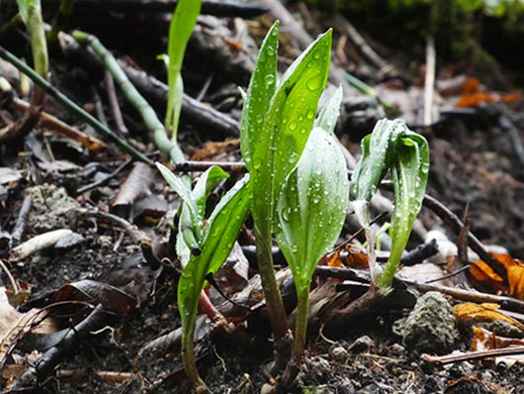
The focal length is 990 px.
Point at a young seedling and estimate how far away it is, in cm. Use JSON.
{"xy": [279, 147], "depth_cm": 31.3}
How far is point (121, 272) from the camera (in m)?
0.388
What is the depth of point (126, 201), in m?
0.440
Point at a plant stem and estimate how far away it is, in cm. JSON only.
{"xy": [133, 97], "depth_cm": 49.0}
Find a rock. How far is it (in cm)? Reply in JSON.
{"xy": [429, 326], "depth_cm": 35.1}
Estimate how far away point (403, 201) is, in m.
0.341
